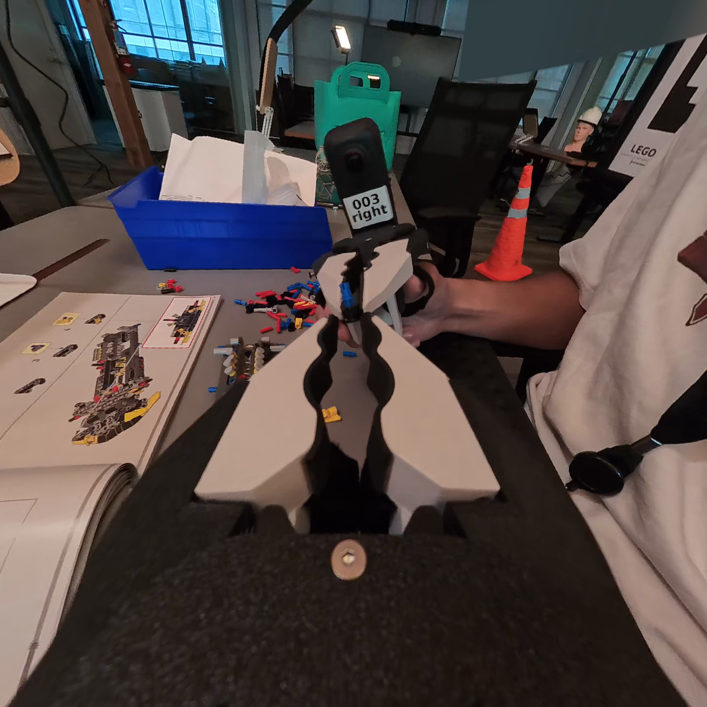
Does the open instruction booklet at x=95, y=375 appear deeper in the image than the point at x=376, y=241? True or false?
true

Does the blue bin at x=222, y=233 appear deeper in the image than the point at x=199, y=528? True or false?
true

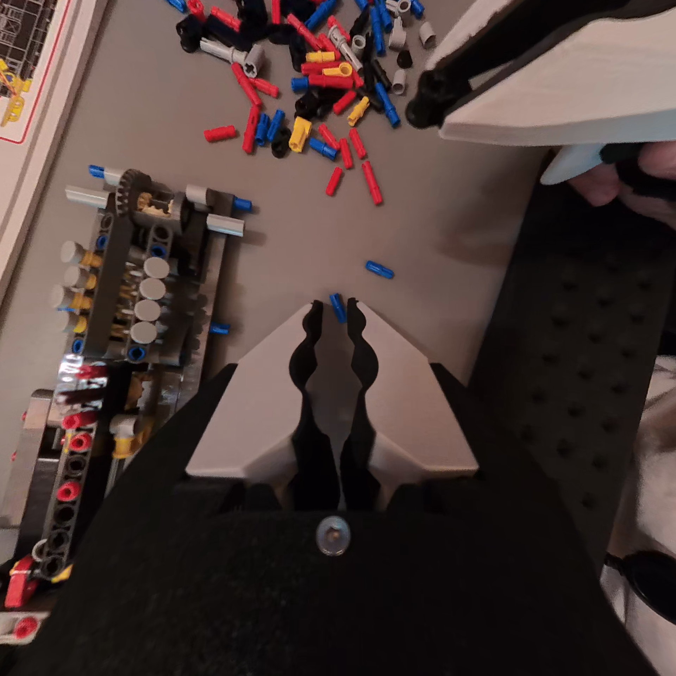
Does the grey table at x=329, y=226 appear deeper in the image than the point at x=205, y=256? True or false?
true

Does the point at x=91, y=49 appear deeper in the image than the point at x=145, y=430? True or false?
true

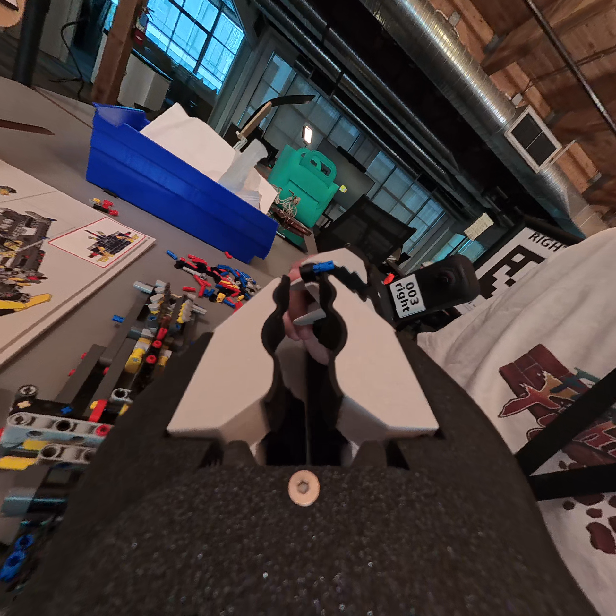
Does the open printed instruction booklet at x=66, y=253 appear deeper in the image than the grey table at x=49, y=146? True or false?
false

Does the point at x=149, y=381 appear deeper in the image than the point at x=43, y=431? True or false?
true

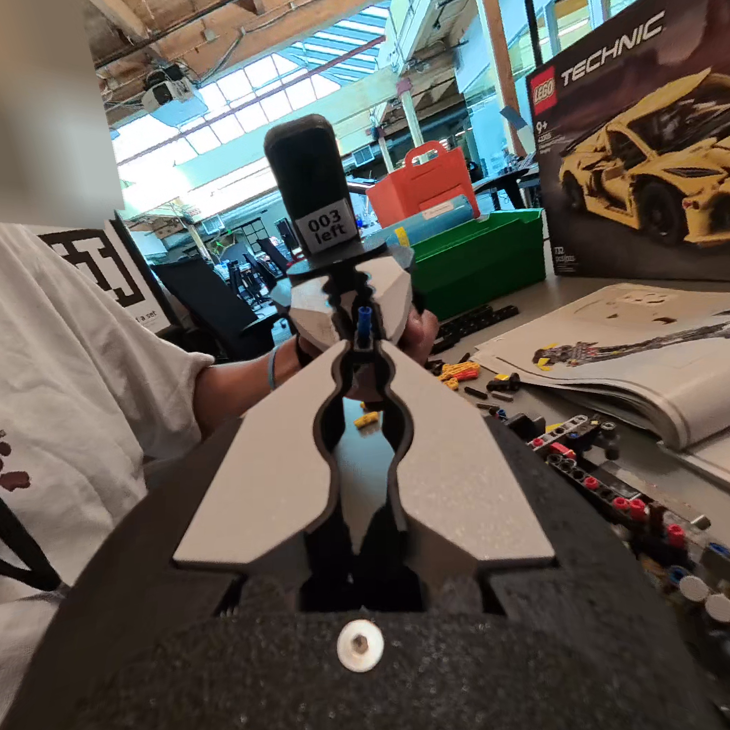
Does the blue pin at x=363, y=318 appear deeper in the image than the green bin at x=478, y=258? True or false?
false

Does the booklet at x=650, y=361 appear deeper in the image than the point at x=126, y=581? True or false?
true

